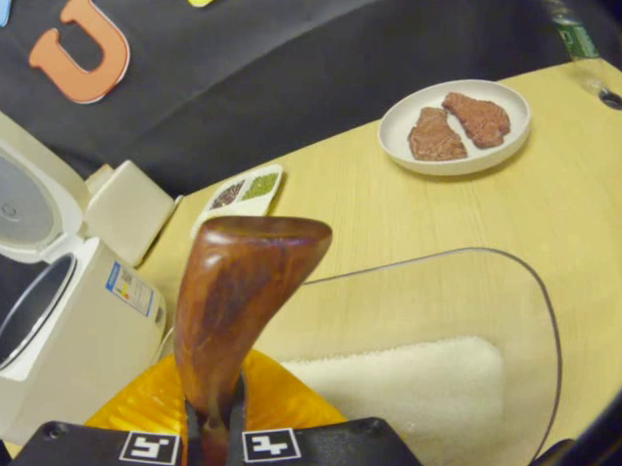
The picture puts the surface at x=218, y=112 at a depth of 57.9 centimeters.
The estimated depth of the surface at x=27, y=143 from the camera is 17.0 centimeters.
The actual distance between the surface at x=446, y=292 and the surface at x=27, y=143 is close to 37.8 centimeters.
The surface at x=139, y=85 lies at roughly 53.1 centimeters from the camera.
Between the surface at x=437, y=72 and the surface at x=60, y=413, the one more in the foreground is the surface at x=60, y=413.
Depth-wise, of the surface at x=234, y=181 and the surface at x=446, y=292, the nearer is the surface at x=446, y=292.
